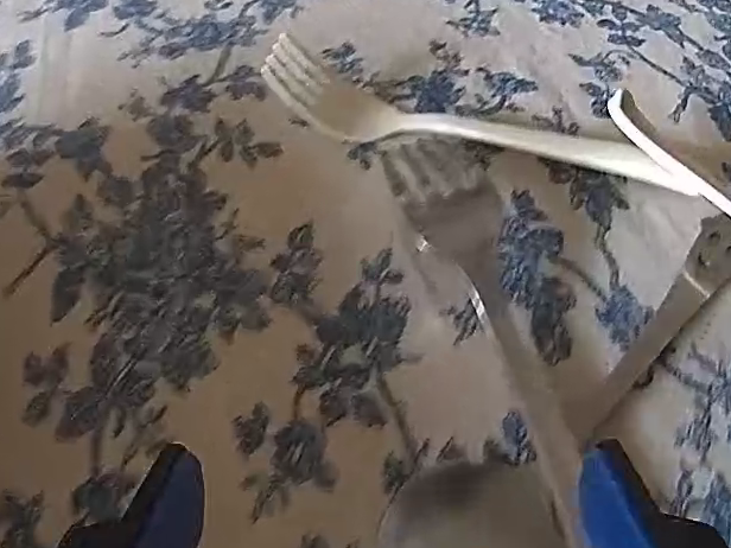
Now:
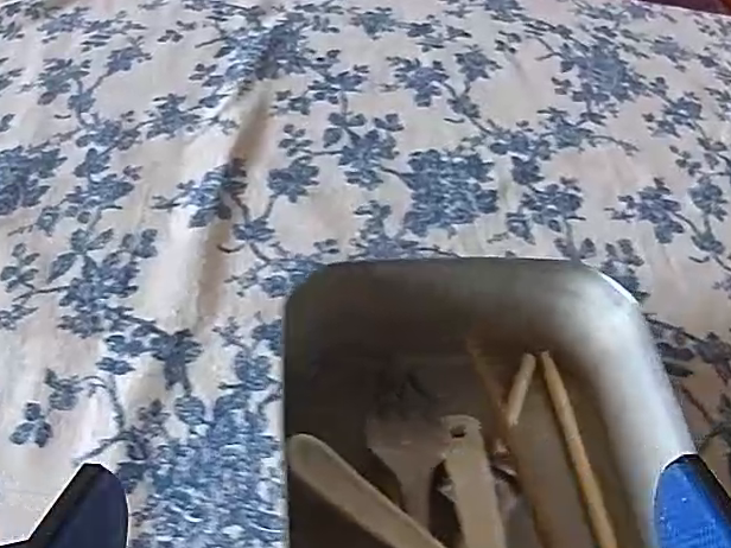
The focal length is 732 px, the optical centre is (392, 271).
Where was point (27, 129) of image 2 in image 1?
out of view
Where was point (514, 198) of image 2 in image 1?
out of view
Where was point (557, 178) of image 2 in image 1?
out of view
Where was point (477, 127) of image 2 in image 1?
out of view
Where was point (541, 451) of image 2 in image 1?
out of view
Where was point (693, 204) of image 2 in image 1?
out of view
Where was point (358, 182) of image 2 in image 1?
out of view
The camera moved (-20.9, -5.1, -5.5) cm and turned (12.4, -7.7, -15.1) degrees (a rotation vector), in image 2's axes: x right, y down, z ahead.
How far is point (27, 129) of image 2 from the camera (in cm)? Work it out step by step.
Match in image 1: out of view, so can't triangulate
Depth ≈ 37.7 cm
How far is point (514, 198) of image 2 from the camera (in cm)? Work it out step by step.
Match in image 1: out of view, so can't triangulate
Depth ≈ 36.8 cm
